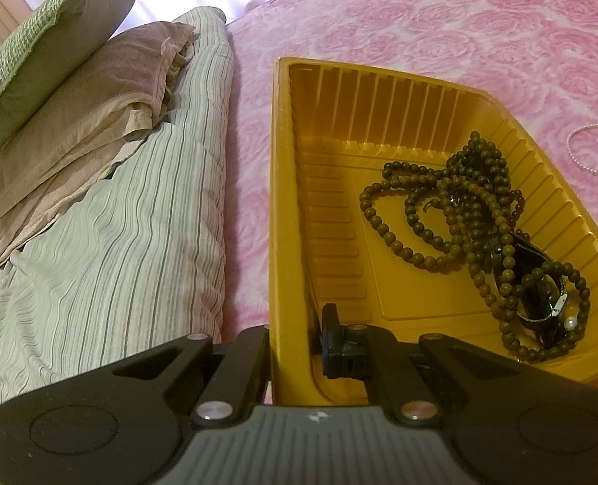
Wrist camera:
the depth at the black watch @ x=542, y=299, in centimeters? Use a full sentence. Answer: Along the camera's viewing axis, the black watch @ x=542, y=299 is 16.5 centimeters out.
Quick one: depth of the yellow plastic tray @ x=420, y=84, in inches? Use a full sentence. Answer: The estimated depth of the yellow plastic tray @ x=420, y=84 from the camera is 10.3 inches.
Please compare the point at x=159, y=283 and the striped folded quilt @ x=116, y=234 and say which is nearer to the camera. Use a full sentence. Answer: Comparing the point at x=159, y=283 with the striped folded quilt @ x=116, y=234, the nearer to the camera is the point at x=159, y=283.
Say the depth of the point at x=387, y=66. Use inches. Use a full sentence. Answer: Measured from the camera, the point at x=387, y=66 is 17.7 inches away.
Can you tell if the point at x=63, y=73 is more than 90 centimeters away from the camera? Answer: No.
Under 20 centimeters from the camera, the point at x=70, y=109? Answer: No.
